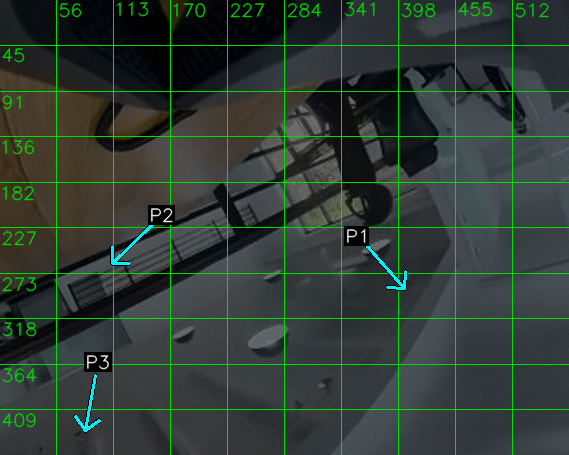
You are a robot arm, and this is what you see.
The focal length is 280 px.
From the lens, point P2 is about 4.91 m away.
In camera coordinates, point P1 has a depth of 5.21 m.
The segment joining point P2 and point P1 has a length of 5.69 m.
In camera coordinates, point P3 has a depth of 3.51 m.
